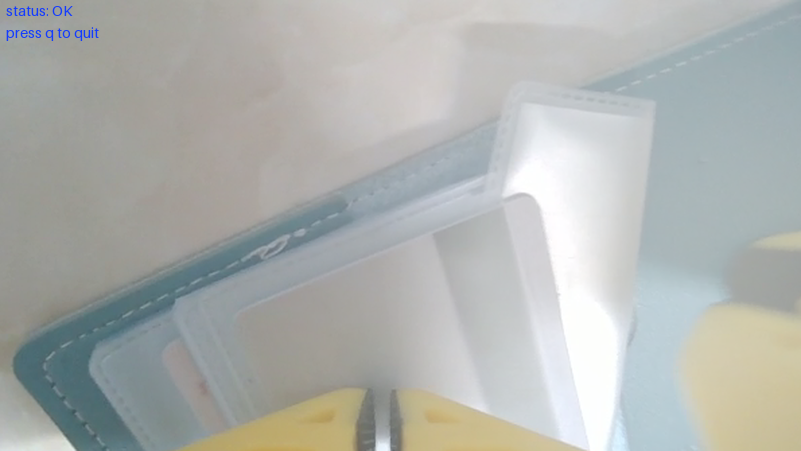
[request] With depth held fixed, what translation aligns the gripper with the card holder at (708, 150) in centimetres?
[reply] right by 6.4 cm, then up by 3.9 cm
